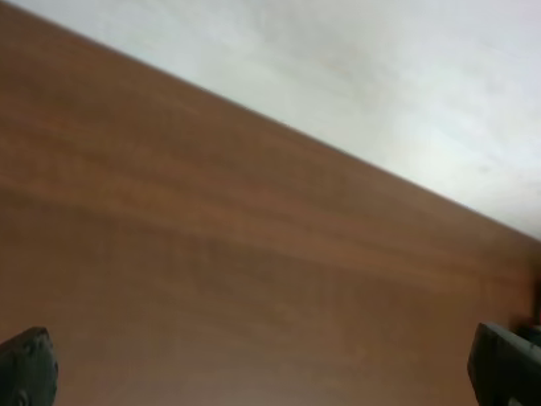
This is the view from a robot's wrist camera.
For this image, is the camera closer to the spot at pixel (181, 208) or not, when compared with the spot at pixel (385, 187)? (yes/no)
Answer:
Yes.
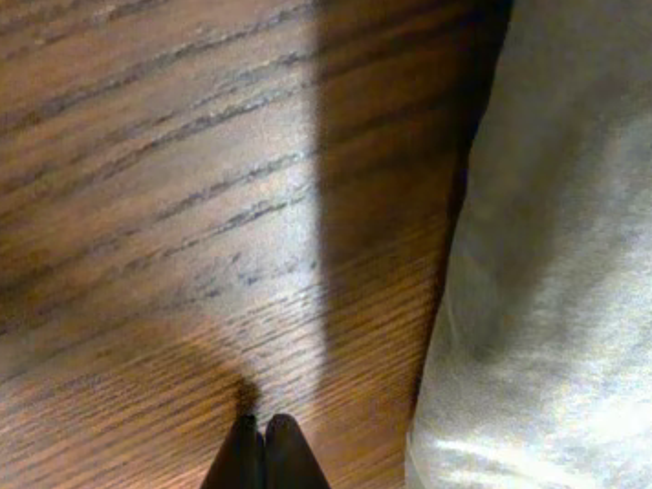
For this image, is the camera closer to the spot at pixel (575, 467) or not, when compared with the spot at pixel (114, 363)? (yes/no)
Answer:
No.
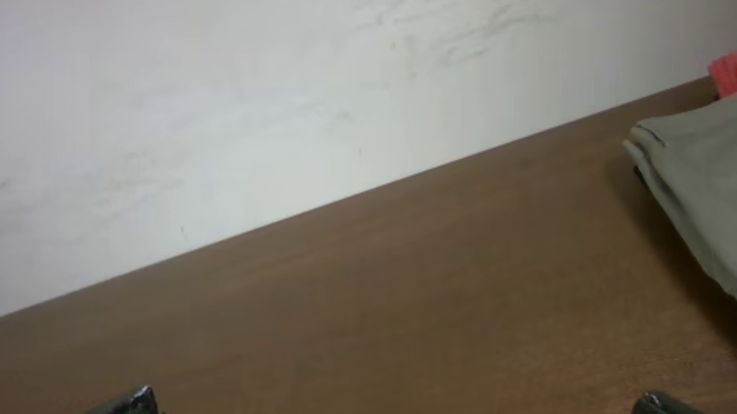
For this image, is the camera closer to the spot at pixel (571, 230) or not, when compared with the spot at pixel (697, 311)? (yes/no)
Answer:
No.
